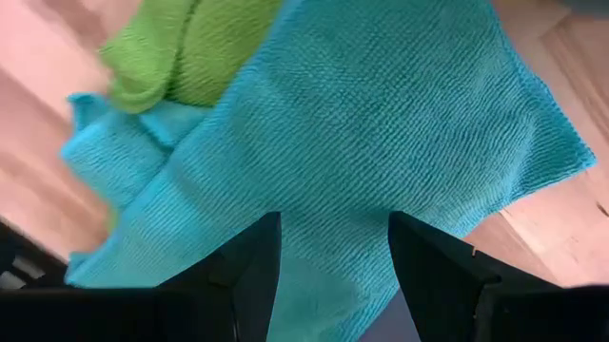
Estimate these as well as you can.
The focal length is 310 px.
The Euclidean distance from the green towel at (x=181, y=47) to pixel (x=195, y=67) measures 0.9 cm.
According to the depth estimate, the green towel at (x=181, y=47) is 12.3 cm from the camera.
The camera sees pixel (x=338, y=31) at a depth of 10.8 cm.
